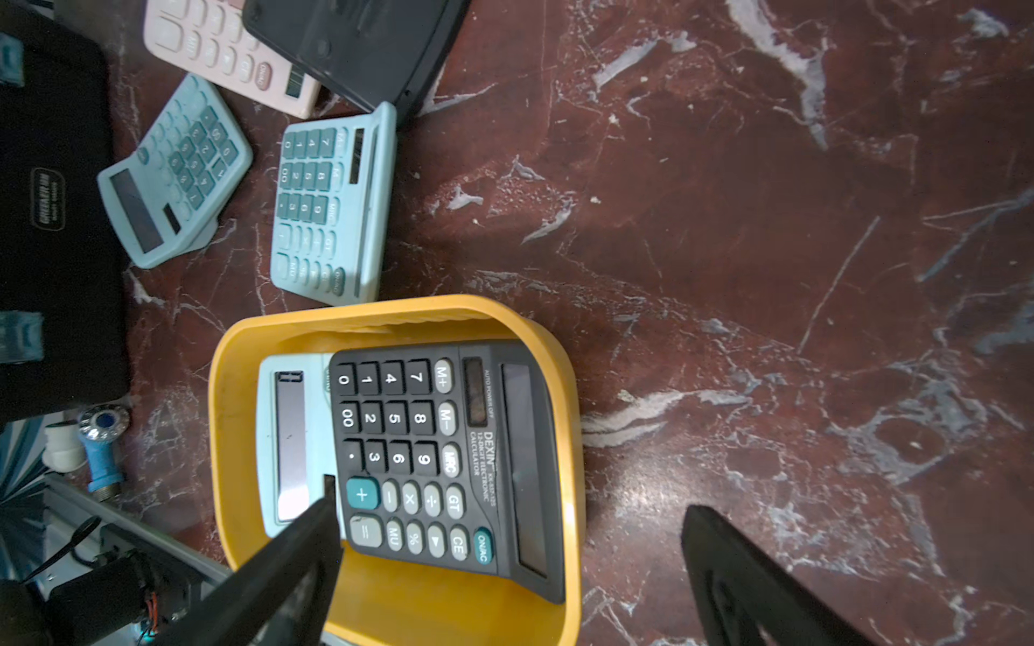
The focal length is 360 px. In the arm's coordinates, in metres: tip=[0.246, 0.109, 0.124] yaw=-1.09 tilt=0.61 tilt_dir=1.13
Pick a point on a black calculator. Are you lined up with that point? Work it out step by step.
Black calculator: pixel (443, 413)
Where the gripper would land if it went straight down: (562, 457)
Error right in the image ≈ -0.074 m
Error up in the image ≈ 0.004 m
Image right, in the arm's axes = (cos(yaw), sin(yaw)) = (cos(-1.09), sin(-1.09)) = (0.462, -0.887)
Image up, in the arm's axes = (-sin(yaw), cos(yaw)) = (0.887, 0.462)
Move = error right * image right + error up * image up = -0.074 * (0.462, -0.887) + 0.004 * (0.887, 0.462) = (-0.031, 0.067) m
New position = tip + move = (0.246, 0.109) + (-0.031, 0.067) = (0.215, 0.176) m
Length of the move = sqrt((-0.031)^2 + 0.067^2) = 0.074 m
Lined up (within 0.02 m)? 0.074 >= 0.02, so no
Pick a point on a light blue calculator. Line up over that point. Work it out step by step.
Light blue calculator: pixel (167, 189)
Where the gripper would land if it went straight down: (562, 457)
Error right in the image ≈ -0.388 m
Error up in the image ≈ 0.165 m
Image right, in the arm's axes = (cos(yaw), sin(yaw)) = (cos(-1.09), sin(-1.09)) = (0.462, -0.887)
Image up, in the arm's axes = (-sin(yaw), cos(yaw)) = (0.887, 0.462)
Move = error right * image right + error up * image up = -0.388 * (0.462, -0.887) + 0.165 * (0.887, 0.462) = (-0.033, 0.420) m
New position = tip + move = (0.246, 0.109) + (-0.033, 0.420) = (0.213, 0.529) m
Length of the move = sqrt((-0.033)^2 + 0.420^2) = 0.421 m
Lined up before moving (within 0.02 m)? 0.421 >= 0.02, so no
